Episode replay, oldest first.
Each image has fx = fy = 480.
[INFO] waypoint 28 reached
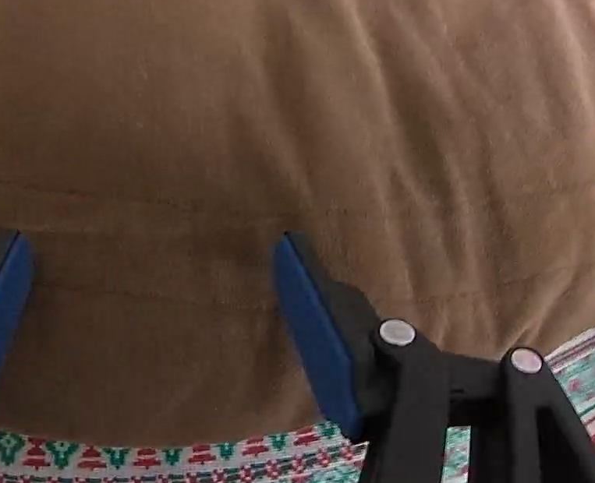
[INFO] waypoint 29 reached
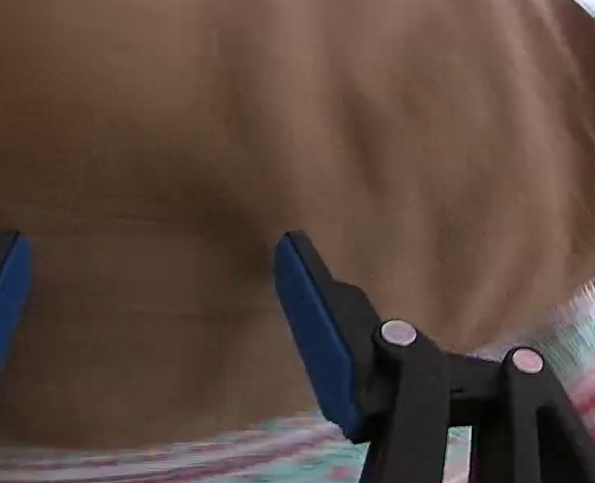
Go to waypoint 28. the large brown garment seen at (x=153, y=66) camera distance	14.2 cm
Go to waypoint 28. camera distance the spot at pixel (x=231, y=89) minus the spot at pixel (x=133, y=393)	2.6 cm
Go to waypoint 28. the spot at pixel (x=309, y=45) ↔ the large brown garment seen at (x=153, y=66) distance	6.0 cm
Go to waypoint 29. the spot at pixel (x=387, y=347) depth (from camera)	8.5 cm
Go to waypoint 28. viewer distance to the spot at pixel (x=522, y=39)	21.9 cm
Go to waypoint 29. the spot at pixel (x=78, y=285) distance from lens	13.2 cm
